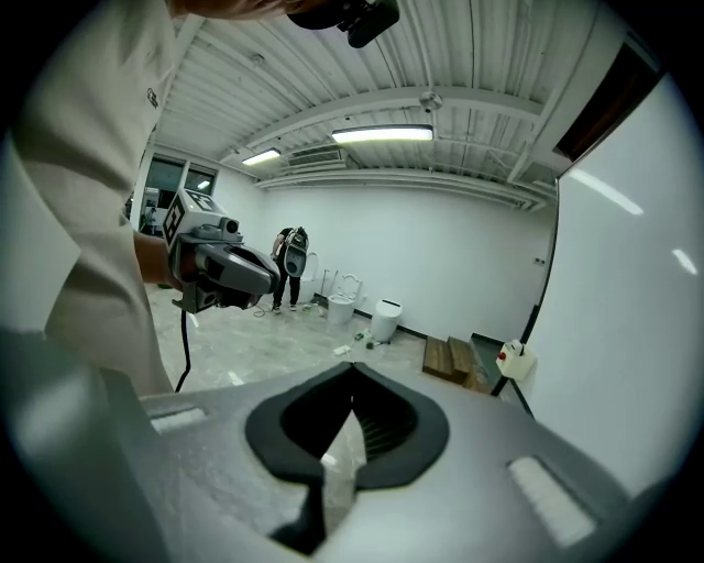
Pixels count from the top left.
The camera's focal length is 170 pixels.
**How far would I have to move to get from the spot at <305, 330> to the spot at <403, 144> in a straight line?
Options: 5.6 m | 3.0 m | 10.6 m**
3.0 m

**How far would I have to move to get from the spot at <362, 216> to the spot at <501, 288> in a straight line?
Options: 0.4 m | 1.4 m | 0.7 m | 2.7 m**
2.7 m

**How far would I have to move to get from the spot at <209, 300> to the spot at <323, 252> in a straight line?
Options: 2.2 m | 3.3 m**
3.3 m

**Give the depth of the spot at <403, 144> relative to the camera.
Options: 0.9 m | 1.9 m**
1.9 m

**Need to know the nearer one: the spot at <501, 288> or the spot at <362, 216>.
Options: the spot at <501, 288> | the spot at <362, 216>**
the spot at <501, 288>

